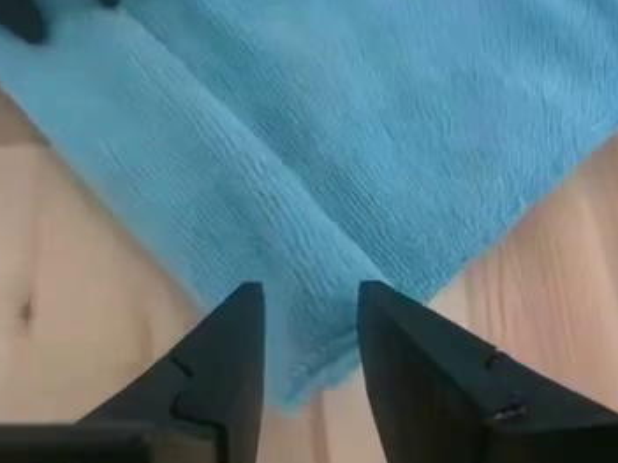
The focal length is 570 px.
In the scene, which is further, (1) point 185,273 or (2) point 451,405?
(1) point 185,273

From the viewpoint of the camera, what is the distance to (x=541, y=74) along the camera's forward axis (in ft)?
0.577

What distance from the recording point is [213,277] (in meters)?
0.145

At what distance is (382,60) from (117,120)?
0.080 metres

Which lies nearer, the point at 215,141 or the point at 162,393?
the point at 162,393

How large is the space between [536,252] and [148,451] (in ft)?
0.516

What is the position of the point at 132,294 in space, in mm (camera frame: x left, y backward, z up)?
(48, -153, -17)

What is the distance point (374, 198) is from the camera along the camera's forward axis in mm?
158

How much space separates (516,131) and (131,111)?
0.110m

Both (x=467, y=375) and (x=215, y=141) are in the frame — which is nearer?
(x=467, y=375)

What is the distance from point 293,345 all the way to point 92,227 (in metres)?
0.066

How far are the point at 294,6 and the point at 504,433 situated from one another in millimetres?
146

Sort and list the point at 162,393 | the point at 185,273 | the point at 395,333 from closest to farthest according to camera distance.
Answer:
the point at 162,393 → the point at 395,333 → the point at 185,273

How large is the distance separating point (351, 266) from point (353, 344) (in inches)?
0.73

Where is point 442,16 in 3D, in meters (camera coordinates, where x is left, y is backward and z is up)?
(-0.041, -0.179, 0.067)

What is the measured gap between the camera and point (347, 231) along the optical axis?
154mm

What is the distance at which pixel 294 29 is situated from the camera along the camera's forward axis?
0.559 ft

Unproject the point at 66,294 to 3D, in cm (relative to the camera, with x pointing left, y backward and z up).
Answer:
(6.6, -15.1, -1.7)

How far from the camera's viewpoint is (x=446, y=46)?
0.577ft

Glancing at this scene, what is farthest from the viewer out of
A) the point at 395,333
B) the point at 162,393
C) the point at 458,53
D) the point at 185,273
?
the point at 458,53

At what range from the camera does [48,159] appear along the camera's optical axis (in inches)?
6.28

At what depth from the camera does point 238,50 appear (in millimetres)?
166

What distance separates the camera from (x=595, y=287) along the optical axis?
172 mm
